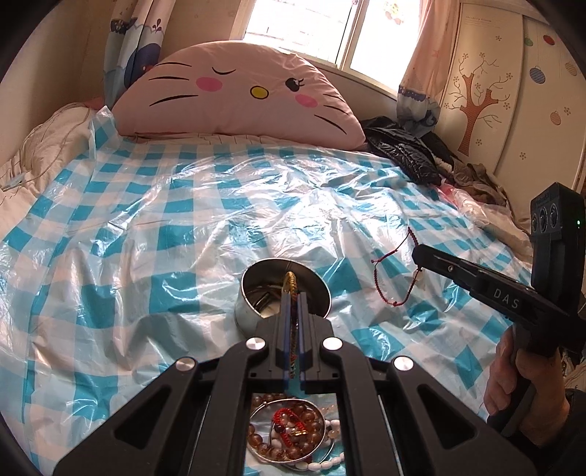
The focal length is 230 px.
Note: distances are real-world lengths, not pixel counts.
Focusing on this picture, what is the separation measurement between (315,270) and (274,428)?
226mm

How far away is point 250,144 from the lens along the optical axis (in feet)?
2.389

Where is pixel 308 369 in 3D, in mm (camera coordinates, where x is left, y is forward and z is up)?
(-5, 72, -44)

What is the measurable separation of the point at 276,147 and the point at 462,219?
747mm

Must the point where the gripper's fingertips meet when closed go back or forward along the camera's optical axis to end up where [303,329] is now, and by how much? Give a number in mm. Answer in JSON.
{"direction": "back", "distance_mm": 40}

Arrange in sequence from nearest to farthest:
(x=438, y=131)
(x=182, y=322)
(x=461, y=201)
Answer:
1. (x=182, y=322)
2. (x=461, y=201)
3. (x=438, y=131)

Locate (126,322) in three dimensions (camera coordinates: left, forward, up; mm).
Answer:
(178, 181, -81)

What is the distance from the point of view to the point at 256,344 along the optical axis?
7.9 centimetres

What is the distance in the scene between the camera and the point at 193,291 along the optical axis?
0.750 ft

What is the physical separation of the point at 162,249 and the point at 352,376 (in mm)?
286

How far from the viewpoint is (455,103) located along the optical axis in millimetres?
1125

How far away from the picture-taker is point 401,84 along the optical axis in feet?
3.291

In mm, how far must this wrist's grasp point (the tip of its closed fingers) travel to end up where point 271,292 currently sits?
136

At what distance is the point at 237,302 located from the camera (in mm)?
228

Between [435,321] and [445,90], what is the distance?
188.6cm

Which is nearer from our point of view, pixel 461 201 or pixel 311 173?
pixel 311 173

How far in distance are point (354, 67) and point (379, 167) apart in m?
0.823

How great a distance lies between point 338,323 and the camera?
263 millimetres

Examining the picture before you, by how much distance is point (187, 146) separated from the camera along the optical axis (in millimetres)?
649

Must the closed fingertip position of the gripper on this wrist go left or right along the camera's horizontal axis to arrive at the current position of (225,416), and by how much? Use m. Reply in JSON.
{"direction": "left", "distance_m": 0.018}

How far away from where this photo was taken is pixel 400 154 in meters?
0.899

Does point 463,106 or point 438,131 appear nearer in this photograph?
point 463,106

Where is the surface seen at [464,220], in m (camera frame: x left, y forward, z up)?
(-0.656, 0.679, 0.096)

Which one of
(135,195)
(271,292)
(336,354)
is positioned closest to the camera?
(336,354)

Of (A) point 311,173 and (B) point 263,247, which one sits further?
(A) point 311,173

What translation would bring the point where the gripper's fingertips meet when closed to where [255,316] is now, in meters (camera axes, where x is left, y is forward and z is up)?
(0.035, 0.066, -0.030)

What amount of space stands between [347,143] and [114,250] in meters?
0.935
